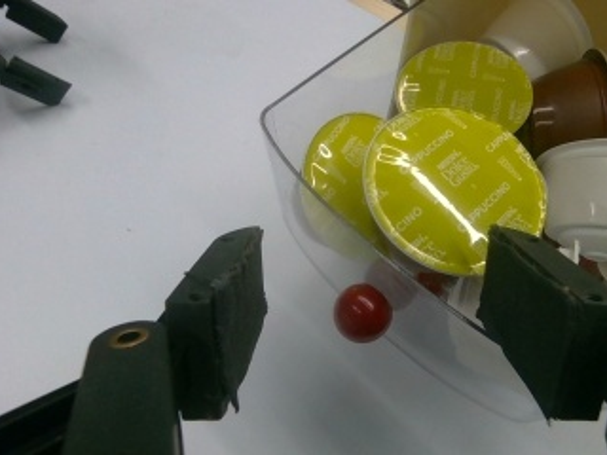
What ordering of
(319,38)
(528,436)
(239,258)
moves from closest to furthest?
(239,258)
(528,436)
(319,38)

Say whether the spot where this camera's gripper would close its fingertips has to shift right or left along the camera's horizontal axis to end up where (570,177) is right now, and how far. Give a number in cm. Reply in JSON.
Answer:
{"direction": "right", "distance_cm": 7.6}

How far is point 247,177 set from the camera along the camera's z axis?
31.1 cm

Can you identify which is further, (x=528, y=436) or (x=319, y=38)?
(x=319, y=38)

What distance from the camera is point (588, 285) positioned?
0.223 ft

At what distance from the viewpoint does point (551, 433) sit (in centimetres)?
21.6

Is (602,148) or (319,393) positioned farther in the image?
(319,393)

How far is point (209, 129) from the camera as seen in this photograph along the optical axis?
1.111 feet

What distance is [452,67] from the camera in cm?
16.2

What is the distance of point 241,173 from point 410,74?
175 millimetres

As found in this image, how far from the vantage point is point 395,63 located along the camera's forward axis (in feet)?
0.546

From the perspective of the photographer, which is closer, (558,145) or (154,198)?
(558,145)

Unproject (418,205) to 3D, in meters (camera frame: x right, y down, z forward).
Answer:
(0.029, -0.006, 0.102)

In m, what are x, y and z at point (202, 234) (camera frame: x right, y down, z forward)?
(-0.066, 0.004, 0.279)

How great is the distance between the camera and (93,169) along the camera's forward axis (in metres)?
0.306

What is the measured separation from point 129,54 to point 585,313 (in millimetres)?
424

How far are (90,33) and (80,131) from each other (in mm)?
140

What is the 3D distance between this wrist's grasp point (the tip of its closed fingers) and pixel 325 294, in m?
0.151

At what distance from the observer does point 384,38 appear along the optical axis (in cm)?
15.8

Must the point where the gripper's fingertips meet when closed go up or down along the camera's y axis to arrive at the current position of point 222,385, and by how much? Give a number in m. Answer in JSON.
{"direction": "down", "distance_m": 0.022}

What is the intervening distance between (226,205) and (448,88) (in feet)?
0.589

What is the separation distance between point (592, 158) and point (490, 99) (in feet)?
0.139

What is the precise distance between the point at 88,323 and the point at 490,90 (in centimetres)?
23.6

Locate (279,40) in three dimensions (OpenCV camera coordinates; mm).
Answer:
(-24, -192, 425)

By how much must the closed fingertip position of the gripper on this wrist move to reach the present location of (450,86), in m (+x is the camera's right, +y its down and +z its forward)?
(0.040, -0.062, 0.046)

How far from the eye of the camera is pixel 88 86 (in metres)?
0.360

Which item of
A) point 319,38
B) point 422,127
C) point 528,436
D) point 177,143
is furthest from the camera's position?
point 319,38
